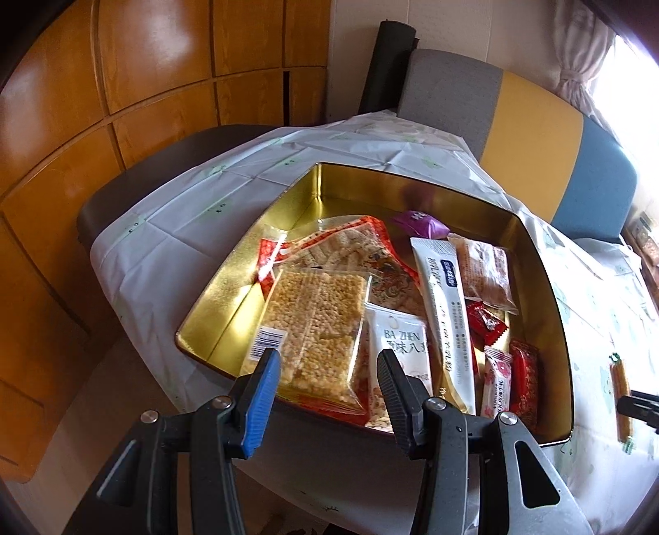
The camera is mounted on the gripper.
> which is nearer, point 368,129 or point 305,116
point 368,129
> which is nearer, point 321,368 or point 196,291
point 321,368
> which is nearer, point 515,233 or point 185,175
point 515,233
> How much distance separates the camera from point 269,447, in mm?
143
> What is the true 3D distance from point 269,447 to point 515,233, in mm?
345
